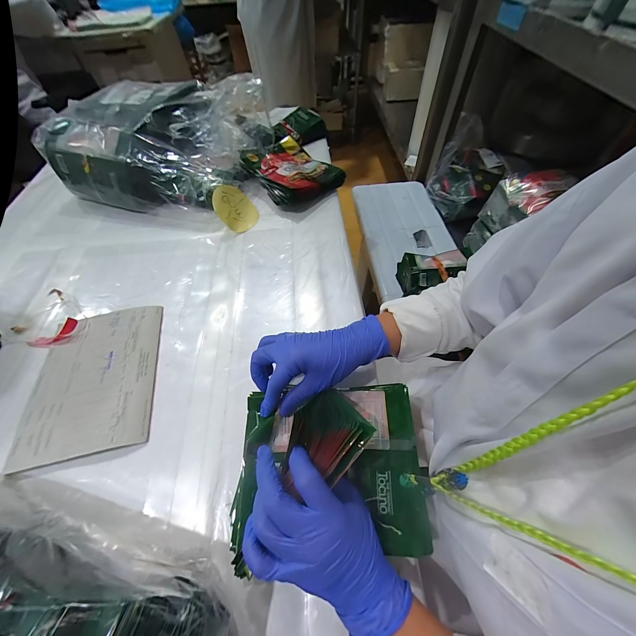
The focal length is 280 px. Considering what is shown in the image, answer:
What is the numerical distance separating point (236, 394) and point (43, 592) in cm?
21.6

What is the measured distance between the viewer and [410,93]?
1.609m

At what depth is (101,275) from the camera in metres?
0.501

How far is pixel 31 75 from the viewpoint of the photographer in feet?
4.587

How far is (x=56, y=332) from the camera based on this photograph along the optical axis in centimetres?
43.2

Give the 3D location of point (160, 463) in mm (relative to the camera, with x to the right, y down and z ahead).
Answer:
(-190, 175, 332)

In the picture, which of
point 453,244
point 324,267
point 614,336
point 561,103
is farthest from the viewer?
point 561,103

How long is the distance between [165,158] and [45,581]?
2.037 ft

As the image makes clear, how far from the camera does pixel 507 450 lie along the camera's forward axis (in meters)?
0.176

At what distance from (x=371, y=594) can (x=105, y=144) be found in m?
0.799

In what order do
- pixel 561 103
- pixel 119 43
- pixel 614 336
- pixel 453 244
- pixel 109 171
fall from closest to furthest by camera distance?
pixel 614 336 → pixel 109 171 → pixel 453 244 → pixel 561 103 → pixel 119 43

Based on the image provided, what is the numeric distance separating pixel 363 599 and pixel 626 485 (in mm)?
197

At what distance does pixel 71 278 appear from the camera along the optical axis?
49.3 cm

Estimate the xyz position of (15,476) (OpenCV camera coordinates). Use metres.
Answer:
(-0.355, 0.186, 0.324)

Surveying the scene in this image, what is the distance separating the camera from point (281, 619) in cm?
25.0

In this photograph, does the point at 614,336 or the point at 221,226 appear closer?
the point at 614,336

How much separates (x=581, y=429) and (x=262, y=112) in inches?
32.06

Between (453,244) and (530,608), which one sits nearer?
(530,608)

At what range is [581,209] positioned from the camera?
17.7 cm

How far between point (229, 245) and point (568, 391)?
526 mm

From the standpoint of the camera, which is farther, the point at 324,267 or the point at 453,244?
the point at 453,244

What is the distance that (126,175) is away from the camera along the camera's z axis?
56.5cm

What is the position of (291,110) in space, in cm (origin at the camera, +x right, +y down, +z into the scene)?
(-7.4, -57.5, 76.4)
